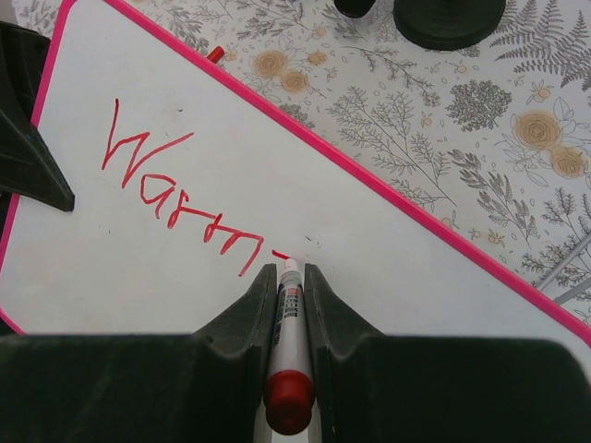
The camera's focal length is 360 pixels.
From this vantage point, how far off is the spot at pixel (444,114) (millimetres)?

364

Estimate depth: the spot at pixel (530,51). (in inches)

14.6

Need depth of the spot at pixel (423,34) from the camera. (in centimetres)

38.5

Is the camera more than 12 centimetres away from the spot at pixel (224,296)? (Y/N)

Y

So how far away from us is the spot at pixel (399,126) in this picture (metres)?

0.369

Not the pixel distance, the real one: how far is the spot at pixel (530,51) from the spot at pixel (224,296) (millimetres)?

393

